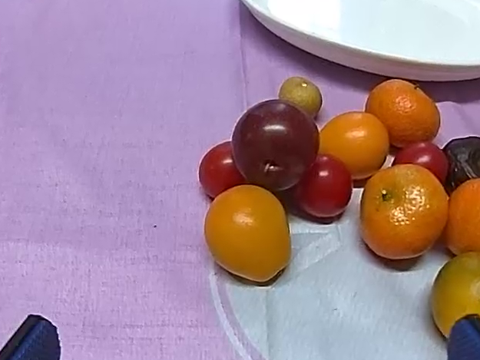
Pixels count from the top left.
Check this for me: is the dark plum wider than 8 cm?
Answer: Nope
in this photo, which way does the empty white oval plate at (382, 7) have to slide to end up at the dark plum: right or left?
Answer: Left
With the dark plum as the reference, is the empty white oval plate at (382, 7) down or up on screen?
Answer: Up
